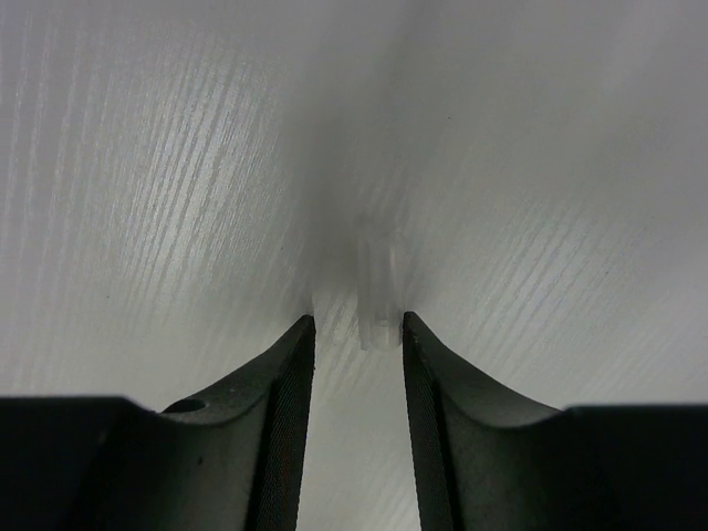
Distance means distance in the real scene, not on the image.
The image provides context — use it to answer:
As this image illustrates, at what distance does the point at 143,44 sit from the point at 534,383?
175mm

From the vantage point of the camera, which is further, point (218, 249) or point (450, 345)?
point (450, 345)

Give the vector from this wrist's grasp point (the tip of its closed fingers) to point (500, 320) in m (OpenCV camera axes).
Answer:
(0.053, 0.001, 0.009)

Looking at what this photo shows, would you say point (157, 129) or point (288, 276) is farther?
point (288, 276)

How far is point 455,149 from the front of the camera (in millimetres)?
129

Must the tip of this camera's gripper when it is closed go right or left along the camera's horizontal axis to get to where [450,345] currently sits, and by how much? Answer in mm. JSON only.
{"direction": "right", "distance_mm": 35}

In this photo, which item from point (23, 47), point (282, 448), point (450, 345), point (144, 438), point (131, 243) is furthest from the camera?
point (450, 345)

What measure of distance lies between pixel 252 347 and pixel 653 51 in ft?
0.508

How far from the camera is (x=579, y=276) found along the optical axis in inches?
5.99

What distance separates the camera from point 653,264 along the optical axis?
15.3cm

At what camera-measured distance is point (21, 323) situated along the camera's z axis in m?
0.143

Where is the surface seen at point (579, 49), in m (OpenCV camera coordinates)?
(0.061, -0.061, 0.120)

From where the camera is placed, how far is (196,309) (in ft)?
0.478

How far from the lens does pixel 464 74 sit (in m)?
0.120

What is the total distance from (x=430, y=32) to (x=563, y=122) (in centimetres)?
4.8

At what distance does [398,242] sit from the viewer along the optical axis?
141 millimetres

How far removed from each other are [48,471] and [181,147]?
107 mm

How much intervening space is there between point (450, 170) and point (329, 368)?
0.083 m

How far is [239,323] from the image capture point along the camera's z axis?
0.150 m

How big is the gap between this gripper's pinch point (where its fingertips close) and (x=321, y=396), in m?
0.038

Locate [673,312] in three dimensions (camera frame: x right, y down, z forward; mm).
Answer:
(119, 17, 163)

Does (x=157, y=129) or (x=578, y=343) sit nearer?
(x=157, y=129)

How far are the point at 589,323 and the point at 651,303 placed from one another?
2.4 cm

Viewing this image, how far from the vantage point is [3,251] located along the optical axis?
0.132 m

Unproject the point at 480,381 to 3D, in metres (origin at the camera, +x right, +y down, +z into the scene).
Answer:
(0.024, 0.023, 0.088)

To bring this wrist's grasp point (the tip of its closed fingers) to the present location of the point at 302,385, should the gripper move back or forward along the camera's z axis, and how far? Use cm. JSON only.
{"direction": "back", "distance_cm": 3.7}

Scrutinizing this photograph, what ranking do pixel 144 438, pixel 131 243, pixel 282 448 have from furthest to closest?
pixel 131 243 > pixel 282 448 > pixel 144 438
